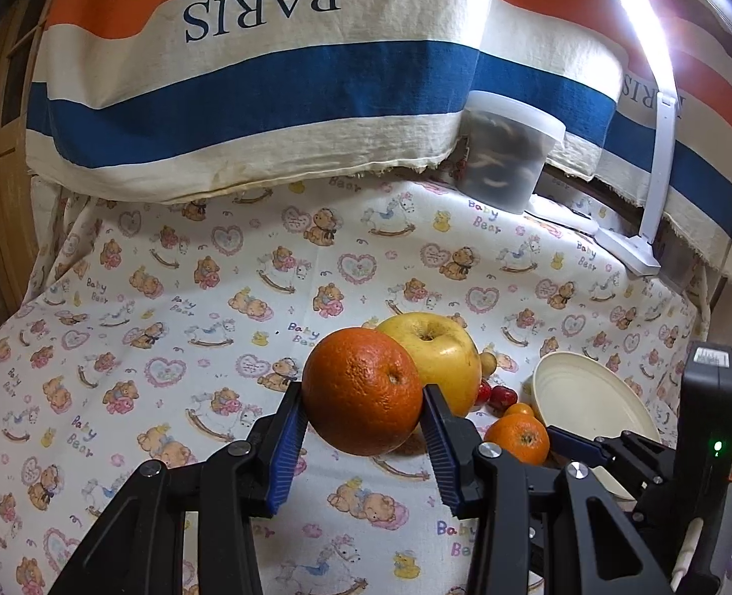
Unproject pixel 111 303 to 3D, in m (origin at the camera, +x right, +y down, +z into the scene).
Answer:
(-0.291, 0.003, 0.265)

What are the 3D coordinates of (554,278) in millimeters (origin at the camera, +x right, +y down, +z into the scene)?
(200, -22, 283)

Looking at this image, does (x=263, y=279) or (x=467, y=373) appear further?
(x=263, y=279)

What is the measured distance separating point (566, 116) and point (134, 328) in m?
0.50

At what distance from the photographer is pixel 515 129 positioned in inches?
8.75

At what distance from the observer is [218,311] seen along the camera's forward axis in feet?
0.92

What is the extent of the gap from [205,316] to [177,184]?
0.428ft

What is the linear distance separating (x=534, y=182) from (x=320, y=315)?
0.26m

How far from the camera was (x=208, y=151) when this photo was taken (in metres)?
0.20

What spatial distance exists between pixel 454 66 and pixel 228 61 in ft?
0.57

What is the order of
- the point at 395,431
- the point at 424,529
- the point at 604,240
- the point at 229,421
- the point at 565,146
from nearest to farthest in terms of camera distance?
the point at 395,431, the point at 424,529, the point at 229,421, the point at 565,146, the point at 604,240

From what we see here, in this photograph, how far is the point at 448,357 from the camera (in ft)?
0.59

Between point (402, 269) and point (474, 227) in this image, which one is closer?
point (474, 227)

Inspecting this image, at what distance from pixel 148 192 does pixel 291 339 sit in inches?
7.13

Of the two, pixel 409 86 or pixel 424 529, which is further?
pixel 409 86

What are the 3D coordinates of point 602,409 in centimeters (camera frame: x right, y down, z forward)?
(26.9, 12.3, 25.7)

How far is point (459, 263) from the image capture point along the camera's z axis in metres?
0.29

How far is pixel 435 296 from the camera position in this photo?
1.006 feet

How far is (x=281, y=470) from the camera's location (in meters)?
0.07

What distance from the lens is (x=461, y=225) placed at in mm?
263

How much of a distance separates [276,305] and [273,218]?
0.09m

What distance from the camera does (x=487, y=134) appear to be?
0.24 meters

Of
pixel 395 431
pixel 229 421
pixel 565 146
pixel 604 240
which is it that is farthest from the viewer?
pixel 604 240
